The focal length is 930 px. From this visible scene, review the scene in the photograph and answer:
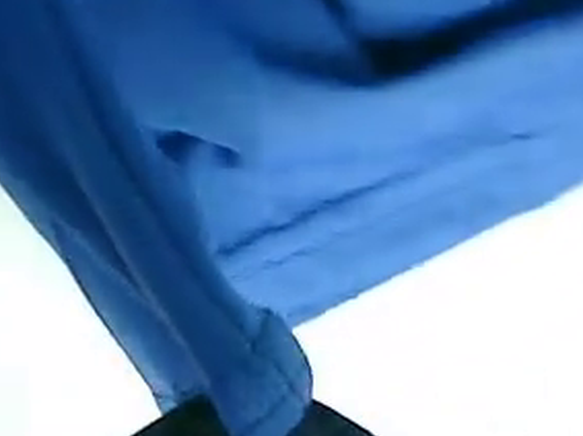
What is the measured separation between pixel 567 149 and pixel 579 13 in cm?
3.1

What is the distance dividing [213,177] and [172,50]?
27 millimetres

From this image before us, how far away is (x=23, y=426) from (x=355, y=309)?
90mm

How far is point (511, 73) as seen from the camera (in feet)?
0.625

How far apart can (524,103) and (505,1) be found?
0.84 inches

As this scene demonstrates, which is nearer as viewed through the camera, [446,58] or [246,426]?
[246,426]

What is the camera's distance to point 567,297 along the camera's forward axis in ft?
0.736

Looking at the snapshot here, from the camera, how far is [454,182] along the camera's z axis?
0.205 metres

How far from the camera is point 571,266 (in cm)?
22.2

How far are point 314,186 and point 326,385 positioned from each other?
5.8cm

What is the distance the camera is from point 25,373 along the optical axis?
23.0cm

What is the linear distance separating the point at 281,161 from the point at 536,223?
6.5 centimetres

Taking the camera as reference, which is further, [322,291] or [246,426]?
[322,291]

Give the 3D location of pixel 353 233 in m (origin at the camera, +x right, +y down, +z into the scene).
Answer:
(0.014, 0.003, 0.208)

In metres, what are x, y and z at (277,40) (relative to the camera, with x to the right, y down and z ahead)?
(-0.003, -0.036, 0.192)

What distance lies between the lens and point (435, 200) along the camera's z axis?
20.7 cm

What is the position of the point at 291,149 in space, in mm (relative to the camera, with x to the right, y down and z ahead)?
(0, -14, 195)

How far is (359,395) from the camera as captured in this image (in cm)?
23.2

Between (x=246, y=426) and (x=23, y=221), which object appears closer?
(x=246, y=426)

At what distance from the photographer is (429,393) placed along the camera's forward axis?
23.2cm

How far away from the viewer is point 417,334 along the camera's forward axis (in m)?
0.227
